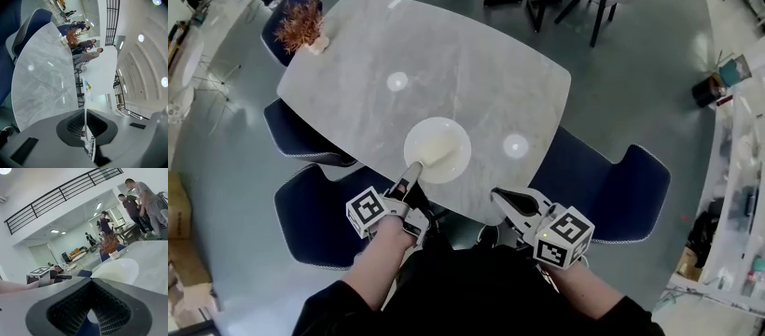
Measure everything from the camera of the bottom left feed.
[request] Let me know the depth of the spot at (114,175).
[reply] Looks like 373 cm.
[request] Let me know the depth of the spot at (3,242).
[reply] Looks like 370 cm.
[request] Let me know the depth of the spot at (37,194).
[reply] Looks like 389 cm.
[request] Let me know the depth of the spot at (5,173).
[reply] Looks like 277 cm.
